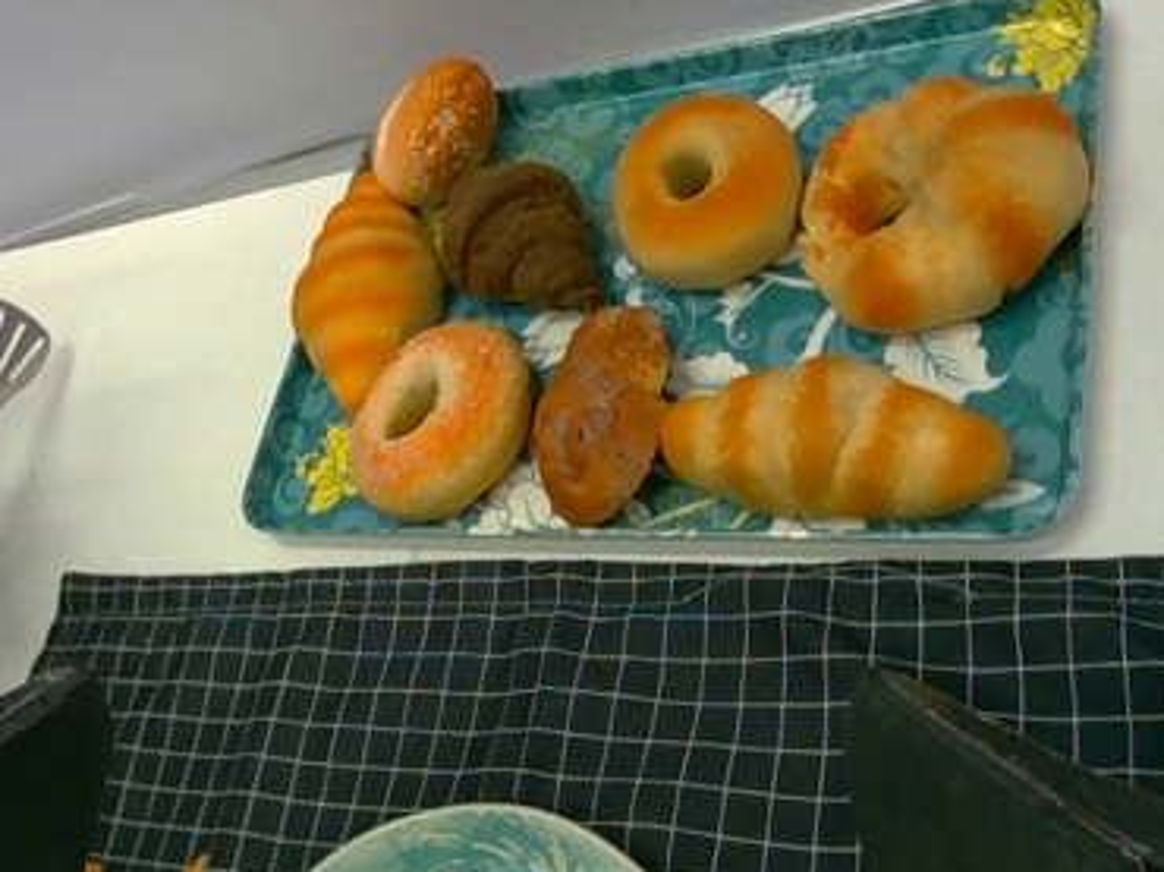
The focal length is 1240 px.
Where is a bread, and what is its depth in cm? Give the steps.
Location: (825, 436)
Edge pixels: (662, 439), (1008, 439)
Size in pixels = 1008 - 662 = 346 px
True size: about 12.6 cm
Distance = focal length * true size / size in pixels = 1240 * 12.6 / 346 = 45.2 cm
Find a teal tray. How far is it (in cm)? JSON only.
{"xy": [1014, 369], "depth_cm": 46.2}
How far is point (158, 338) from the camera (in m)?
0.736
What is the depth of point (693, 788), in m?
0.444
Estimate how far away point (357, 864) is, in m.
0.477
